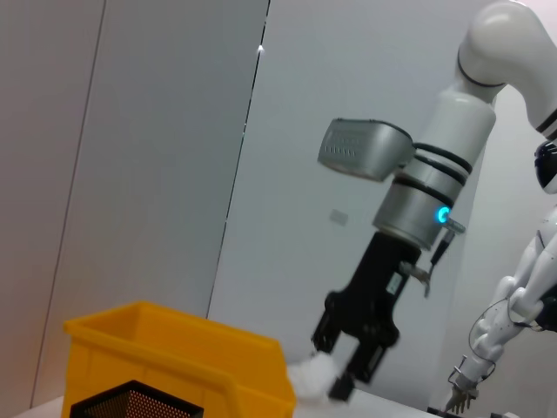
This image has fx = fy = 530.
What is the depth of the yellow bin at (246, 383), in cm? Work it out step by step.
Actual size ≈ 22.4 cm
Edge pixels: (69, 360), (284, 360)
Size in pixels = 284 - 69 = 215 px
Depth = focal length × actual size / size in pixels = 530 × 22.4 / 215 = 55.2 cm
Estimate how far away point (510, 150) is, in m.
2.40
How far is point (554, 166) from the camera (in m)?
1.98
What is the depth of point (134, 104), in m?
0.64
